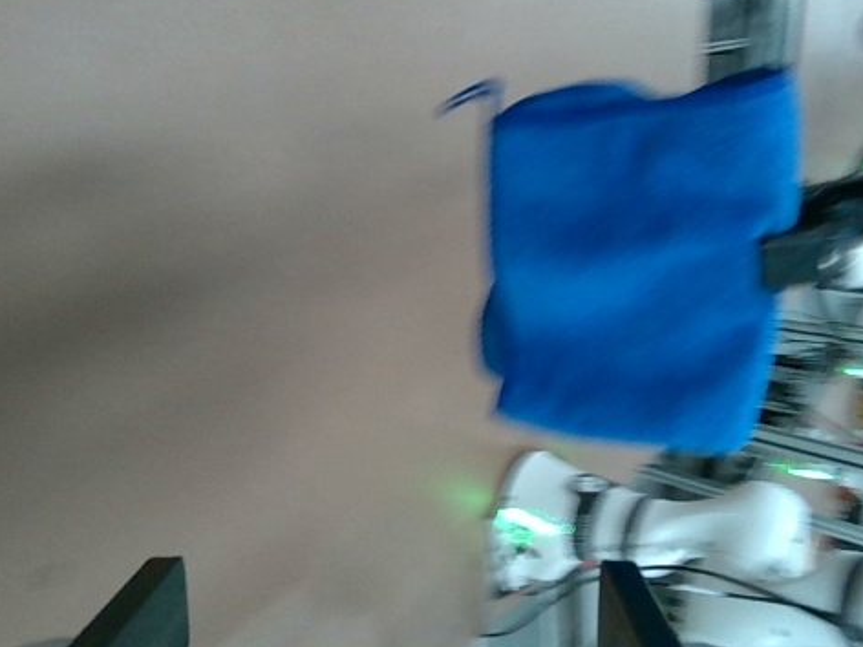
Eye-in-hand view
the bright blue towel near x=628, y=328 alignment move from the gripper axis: right by 3.8in, up by 2.0in
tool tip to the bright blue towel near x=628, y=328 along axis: 6.5in
